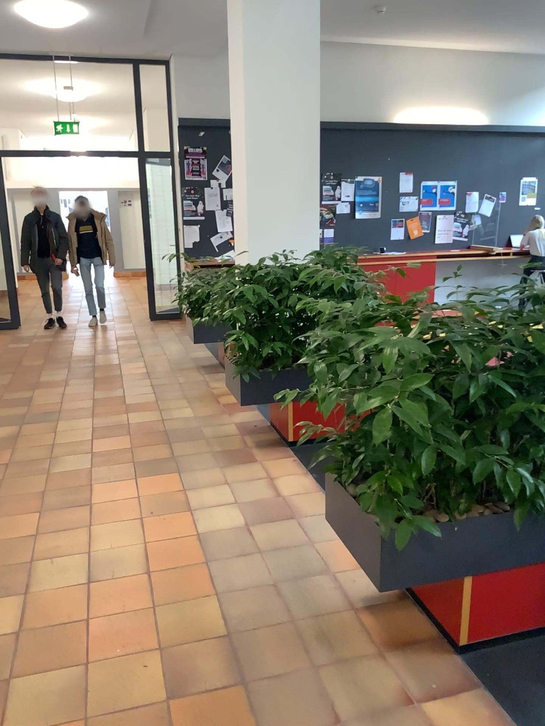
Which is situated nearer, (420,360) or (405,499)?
(420,360)

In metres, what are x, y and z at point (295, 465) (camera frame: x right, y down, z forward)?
(0.14, 0.67, 3.66)

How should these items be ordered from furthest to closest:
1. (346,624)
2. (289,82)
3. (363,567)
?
(289,82) > (346,624) > (363,567)

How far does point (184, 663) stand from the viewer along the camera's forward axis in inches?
81.4

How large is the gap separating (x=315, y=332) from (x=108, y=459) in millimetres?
2219

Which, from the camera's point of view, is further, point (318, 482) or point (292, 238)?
point (292, 238)

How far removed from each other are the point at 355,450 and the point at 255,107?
3296mm

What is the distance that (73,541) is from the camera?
9.37 ft

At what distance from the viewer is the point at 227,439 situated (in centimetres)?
413

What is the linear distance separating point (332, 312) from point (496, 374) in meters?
0.56

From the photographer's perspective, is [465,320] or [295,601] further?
[295,601]

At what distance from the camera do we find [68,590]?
249 centimetres

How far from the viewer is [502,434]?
75.4 inches

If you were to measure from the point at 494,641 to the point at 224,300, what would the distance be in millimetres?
2503

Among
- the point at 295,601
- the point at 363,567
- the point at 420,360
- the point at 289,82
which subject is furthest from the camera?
the point at 289,82

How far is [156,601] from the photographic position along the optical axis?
2.41 metres

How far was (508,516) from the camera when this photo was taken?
2.00 metres

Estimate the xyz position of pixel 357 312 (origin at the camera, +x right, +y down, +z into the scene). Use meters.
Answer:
(0.29, -0.14, 2.02)

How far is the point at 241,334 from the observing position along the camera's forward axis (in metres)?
3.73

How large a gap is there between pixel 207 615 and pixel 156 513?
898 mm

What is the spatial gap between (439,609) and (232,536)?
42.0 inches

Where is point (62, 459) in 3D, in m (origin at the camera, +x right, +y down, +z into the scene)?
(-1.32, 0.66, 3.82)

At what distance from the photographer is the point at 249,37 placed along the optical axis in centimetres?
432
